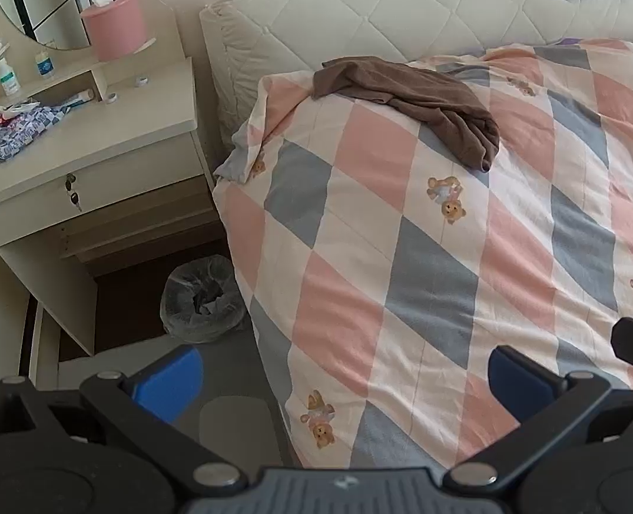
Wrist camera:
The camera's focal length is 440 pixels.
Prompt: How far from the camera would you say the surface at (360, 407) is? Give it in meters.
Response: Roughly 0.530 m

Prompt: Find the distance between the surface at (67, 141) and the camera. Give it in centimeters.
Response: Roughly 85.8 cm

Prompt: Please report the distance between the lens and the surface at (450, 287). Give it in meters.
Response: Roughly 0.587 m

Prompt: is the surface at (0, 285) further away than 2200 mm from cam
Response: No

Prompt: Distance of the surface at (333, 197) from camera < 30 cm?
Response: No

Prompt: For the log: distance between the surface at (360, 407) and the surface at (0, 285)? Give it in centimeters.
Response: Roughly 123.0 cm

